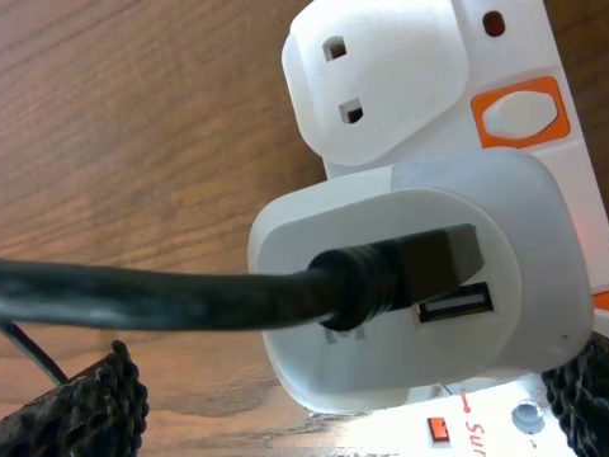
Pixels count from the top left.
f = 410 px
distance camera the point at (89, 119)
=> 197 mm
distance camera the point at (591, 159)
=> 109 mm
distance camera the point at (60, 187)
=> 208 mm
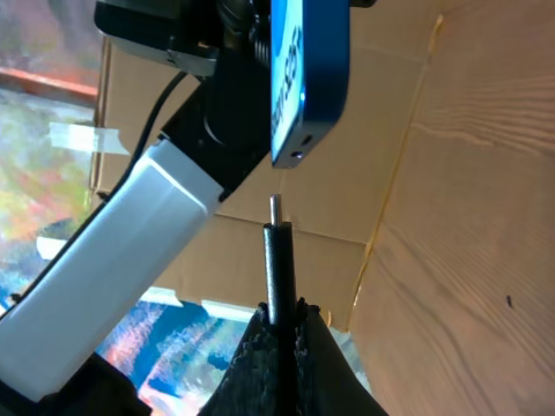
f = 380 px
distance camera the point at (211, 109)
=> 213 mm
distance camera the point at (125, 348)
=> 891 mm
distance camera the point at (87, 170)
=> 770 mm
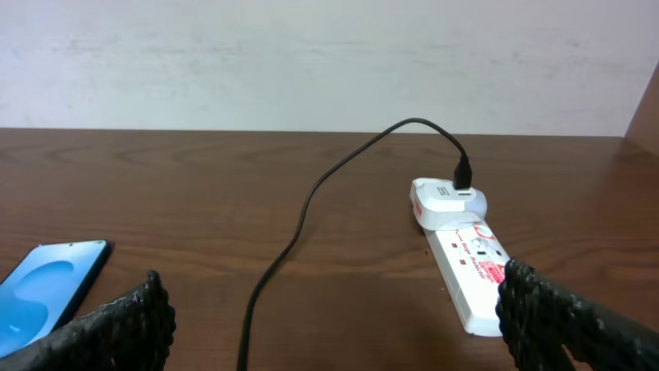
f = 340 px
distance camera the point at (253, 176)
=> 477 mm
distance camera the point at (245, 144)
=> 568 mm
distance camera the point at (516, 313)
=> 81 mm
